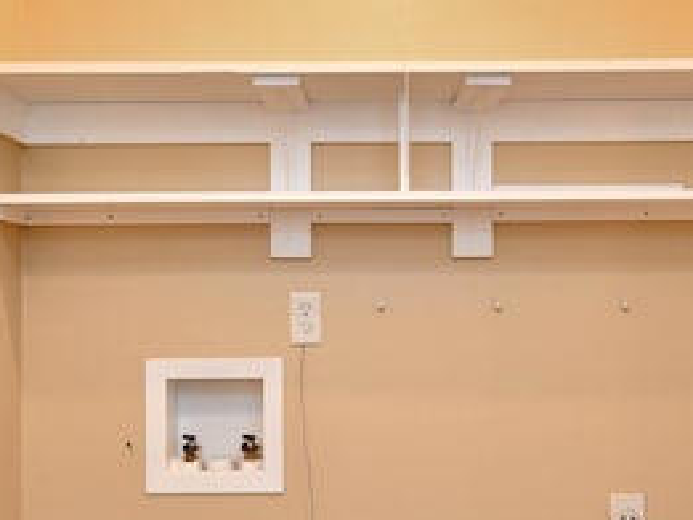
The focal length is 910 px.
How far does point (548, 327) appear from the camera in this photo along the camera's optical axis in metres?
2.15

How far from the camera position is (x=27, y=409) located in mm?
2156

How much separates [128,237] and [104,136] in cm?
24

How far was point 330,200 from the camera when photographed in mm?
1951

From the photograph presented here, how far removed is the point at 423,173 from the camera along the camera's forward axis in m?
2.20

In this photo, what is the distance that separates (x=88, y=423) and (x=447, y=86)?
1.13 m

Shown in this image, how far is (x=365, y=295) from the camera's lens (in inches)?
85.4

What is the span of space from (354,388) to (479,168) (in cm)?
60

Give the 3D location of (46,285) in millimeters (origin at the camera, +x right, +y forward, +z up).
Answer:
(-706, 2181, -65)

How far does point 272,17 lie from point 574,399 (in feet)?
3.81

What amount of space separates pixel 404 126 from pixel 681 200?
629 mm

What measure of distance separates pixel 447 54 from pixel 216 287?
2.57 ft

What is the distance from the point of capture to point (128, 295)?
2177 millimetres

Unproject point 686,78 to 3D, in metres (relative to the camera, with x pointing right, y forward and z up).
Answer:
(0.73, 1.97, 0.38)

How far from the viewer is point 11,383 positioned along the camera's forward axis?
210 cm

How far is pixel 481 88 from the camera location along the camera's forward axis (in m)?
1.99

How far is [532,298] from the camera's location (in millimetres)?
2156

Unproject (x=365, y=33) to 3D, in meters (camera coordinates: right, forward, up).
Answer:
(0.05, 2.24, 0.54)
